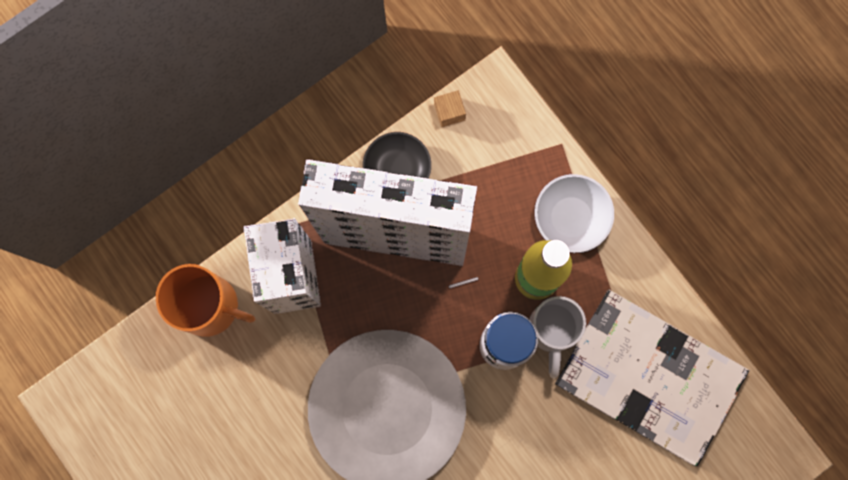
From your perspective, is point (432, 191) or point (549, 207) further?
point (549, 207)

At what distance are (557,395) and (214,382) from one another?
462 millimetres

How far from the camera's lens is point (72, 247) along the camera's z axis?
2119 mm

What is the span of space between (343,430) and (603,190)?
0.474 m

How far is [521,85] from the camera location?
1.492m

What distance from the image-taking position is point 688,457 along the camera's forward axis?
139.2 centimetres

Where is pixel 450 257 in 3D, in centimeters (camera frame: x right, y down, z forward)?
(3.5, 2.3, 139.1)

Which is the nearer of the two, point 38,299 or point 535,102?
point 535,102

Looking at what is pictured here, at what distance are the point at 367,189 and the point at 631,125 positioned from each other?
1.145 metres

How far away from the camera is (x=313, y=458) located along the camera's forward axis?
4.642ft

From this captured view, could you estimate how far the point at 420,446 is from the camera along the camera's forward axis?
1.408 m

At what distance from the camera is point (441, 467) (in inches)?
54.87

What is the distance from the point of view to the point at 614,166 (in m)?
2.186

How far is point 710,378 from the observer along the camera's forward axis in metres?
1.408

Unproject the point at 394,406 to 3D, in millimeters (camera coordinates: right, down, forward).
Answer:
(-39, 223, 1419)

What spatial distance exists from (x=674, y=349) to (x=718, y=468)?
0.167 metres

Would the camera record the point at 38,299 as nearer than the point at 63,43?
No
